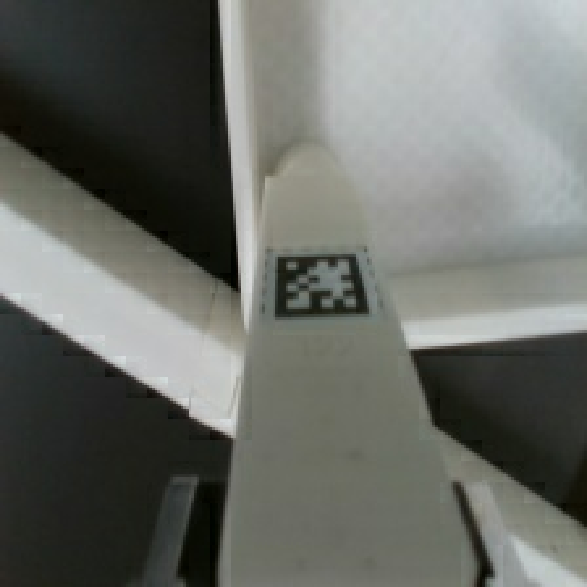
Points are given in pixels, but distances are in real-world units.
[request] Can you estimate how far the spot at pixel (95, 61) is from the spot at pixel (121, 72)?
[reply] approx. 1.0 cm
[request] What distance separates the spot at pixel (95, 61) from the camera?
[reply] approx. 15.9 cm
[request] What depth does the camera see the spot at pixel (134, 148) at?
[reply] approx. 16.7 cm
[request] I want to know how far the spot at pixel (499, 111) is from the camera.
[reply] approx. 16.2 cm
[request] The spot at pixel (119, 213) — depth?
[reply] approx. 17.3 cm
